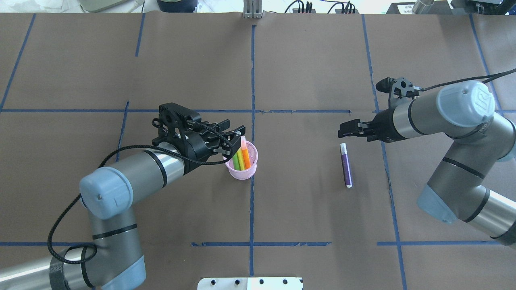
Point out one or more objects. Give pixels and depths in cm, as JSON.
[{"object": "purple highlighter pen", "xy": [345, 160], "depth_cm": 83.3}, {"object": "small metal cup", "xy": [420, 7], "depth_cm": 107.6}, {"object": "dark blue pot with lid", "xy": [165, 5], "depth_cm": 110.9}, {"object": "aluminium frame post", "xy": [252, 9], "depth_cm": 99.5}, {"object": "white mounting plate", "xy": [205, 283], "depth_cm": 71.0}]
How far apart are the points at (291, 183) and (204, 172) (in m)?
0.254
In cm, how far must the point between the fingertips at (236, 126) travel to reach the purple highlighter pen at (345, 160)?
36.5
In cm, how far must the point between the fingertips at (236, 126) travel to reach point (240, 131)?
3.6
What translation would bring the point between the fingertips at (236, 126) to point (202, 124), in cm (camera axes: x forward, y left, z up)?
-2.6, 7.2, 0.3
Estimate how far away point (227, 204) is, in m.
0.792
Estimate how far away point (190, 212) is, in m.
0.786
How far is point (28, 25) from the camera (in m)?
1.013
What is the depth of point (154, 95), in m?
0.915
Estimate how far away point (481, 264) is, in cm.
74.6
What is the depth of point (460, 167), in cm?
51.3
